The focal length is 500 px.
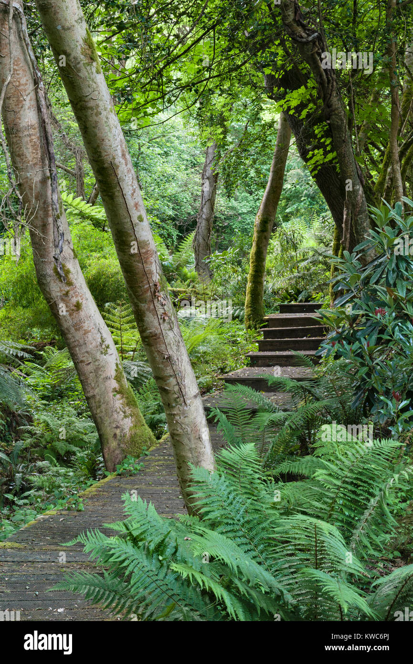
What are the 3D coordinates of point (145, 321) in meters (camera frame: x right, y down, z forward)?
(-0.36, -0.06, 2.96)

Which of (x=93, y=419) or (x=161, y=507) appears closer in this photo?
(x=161, y=507)

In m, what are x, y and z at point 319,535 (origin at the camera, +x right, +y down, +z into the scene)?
(0.41, 0.75, 1.83)

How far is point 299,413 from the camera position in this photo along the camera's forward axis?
406 centimetres

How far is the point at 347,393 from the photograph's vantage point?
14.6 ft

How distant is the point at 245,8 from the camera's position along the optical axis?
5.09 m

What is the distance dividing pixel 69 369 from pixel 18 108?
4.80 meters

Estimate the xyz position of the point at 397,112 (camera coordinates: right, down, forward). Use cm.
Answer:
(202, -232, 528)

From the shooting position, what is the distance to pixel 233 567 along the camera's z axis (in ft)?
5.54

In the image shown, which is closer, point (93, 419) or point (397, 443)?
point (397, 443)

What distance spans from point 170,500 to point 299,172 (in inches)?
725

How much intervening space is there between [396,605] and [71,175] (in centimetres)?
1456

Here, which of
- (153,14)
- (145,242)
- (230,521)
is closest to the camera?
(230,521)

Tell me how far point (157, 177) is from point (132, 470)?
16.5m

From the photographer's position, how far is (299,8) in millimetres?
4711

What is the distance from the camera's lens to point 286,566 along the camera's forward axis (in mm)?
2102

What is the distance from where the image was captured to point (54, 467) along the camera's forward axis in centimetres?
564

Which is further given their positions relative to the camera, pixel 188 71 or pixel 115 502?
pixel 188 71

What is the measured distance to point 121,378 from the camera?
5.31 m

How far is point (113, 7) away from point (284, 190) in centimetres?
1806

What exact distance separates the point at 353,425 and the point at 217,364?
16.9 ft

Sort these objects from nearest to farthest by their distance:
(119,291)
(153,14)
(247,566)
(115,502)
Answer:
1. (247,566)
2. (115,502)
3. (153,14)
4. (119,291)

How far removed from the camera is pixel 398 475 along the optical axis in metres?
2.31
